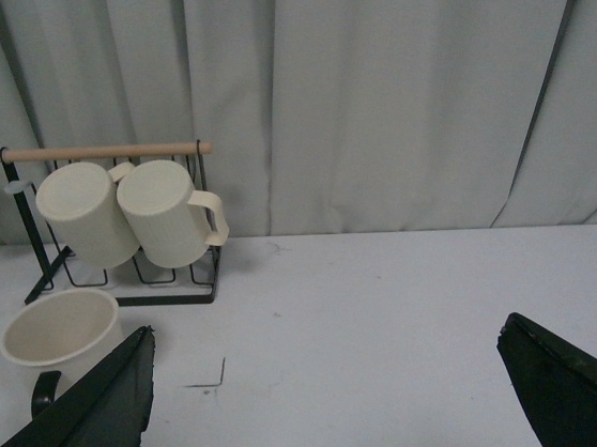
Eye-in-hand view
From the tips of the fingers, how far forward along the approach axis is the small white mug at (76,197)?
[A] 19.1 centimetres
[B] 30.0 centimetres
[B]
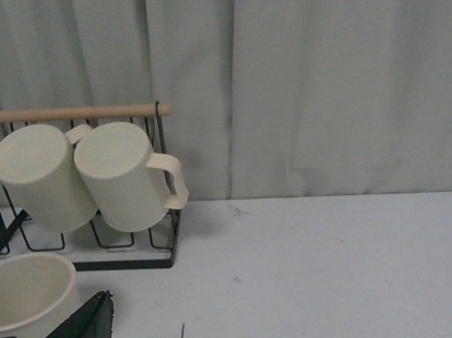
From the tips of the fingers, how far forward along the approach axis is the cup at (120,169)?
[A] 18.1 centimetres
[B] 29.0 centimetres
[B]
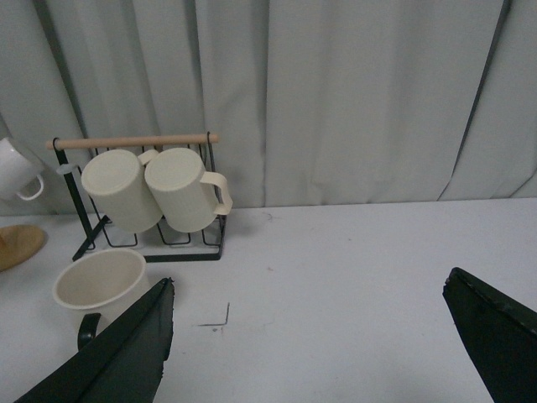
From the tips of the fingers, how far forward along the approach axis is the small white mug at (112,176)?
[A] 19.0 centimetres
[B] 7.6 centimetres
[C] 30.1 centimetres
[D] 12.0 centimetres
[C]
